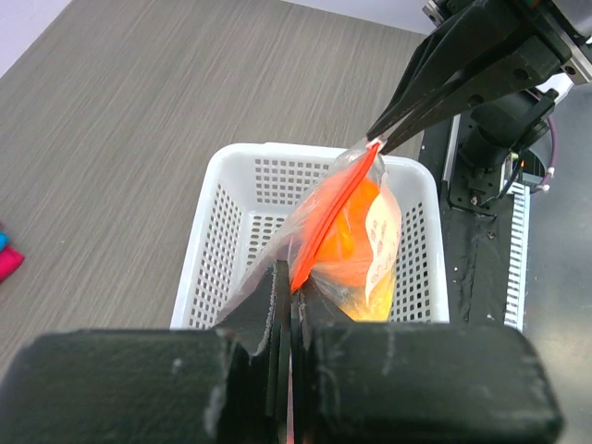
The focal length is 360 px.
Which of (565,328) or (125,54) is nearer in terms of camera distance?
(565,328)

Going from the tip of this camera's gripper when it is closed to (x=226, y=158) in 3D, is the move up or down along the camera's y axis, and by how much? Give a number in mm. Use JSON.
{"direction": "up", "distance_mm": 95}

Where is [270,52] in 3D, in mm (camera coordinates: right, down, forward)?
(-47, -308, 649)

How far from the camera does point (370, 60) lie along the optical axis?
64.6cm

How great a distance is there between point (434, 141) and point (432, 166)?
0.158 feet

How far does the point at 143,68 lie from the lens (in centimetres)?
62.7

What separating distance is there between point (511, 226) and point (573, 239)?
88 millimetres

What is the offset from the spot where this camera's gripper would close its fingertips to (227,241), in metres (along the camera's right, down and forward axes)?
(-0.082, 0.004, 0.297)

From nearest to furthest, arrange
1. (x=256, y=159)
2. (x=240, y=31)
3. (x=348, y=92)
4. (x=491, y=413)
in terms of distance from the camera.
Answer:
(x=491, y=413) → (x=256, y=159) → (x=348, y=92) → (x=240, y=31)

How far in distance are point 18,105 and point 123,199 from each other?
0.27 metres

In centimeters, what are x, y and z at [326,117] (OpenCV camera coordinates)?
(4.9, -17.3, 58.8)

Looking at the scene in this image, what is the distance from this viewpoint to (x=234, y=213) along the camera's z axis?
465 mm

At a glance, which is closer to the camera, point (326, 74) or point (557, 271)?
point (557, 271)

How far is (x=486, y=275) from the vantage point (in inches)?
18.81

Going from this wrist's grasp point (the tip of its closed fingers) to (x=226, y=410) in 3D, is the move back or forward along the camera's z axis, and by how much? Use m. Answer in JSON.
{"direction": "back", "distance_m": 0.115}

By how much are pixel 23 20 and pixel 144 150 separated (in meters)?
0.34

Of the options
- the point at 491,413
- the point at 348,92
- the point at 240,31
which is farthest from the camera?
the point at 240,31

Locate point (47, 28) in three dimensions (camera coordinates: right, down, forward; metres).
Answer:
(-0.459, -0.361, 0.662)

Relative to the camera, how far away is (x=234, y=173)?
0.44 meters

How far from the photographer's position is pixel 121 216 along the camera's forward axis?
1.658ft

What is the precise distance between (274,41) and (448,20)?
19.99 inches

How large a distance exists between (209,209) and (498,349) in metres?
0.39

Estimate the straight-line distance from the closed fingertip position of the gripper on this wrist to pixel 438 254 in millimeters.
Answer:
275

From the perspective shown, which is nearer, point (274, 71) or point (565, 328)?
point (565, 328)

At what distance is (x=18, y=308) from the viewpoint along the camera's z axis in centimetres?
44.9

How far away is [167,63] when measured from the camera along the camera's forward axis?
2.077 feet

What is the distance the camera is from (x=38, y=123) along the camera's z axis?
0.57 m
